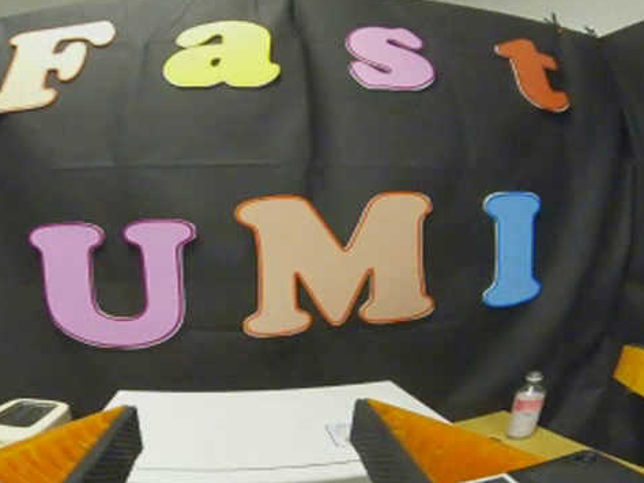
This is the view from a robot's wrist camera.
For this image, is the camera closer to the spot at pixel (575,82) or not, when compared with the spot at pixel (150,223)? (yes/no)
no
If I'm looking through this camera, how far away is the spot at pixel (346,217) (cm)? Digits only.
74.6
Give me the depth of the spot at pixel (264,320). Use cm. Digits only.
71.2
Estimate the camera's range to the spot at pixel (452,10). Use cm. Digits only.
79.7
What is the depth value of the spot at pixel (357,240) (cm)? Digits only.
73.6
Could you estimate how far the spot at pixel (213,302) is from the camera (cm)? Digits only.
69.8
